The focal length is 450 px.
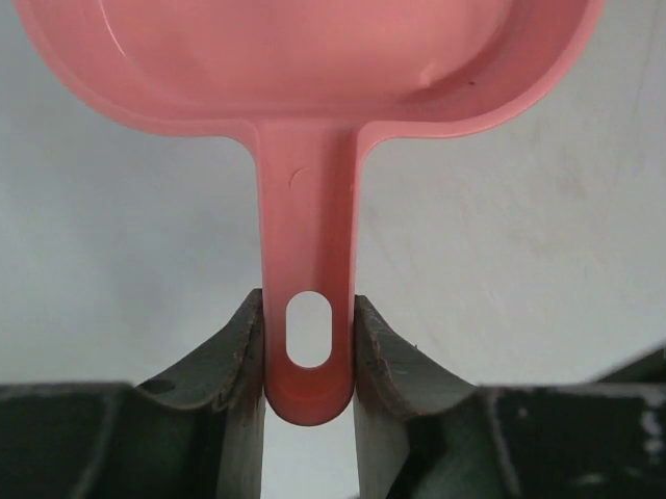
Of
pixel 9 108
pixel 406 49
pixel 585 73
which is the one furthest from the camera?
pixel 9 108

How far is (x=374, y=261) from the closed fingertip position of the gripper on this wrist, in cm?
12.0

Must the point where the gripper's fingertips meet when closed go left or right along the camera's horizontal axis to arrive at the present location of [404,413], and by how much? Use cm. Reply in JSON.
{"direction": "right", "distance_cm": 1.7}

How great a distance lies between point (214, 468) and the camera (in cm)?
7.2

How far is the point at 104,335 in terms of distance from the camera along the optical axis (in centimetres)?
28.0

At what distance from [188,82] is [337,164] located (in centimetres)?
6.0

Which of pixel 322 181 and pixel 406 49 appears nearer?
pixel 322 181

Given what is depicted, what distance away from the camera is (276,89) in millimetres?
140

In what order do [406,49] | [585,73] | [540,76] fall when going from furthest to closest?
[585,73]
[406,49]
[540,76]

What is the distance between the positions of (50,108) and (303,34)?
214 millimetres

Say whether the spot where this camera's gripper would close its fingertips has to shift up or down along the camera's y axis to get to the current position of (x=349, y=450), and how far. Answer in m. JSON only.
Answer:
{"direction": "down", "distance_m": 0.107}

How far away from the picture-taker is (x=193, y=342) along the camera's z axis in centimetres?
27.6

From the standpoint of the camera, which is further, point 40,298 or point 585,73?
point 40,298

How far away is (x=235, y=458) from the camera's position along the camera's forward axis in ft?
0.299

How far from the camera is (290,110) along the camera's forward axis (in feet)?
0.444

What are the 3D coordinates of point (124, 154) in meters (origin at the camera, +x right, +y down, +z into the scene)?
(-0.128, -0.058, 0.268)

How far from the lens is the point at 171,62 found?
136 millimetres

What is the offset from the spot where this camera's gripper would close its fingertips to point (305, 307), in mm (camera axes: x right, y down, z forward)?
(-11, 15, 113)

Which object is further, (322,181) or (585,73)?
(585,73)

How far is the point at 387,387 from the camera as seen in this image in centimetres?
8.4

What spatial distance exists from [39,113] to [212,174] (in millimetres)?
117

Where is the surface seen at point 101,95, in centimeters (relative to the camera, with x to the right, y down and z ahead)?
(-5.7, -3.8, 10.7)

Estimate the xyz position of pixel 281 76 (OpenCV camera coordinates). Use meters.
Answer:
(-0.016, -0.054, 0.139)

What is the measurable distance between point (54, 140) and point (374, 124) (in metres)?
0.247

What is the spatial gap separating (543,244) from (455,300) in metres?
0.059

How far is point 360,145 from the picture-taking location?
0.111 meters
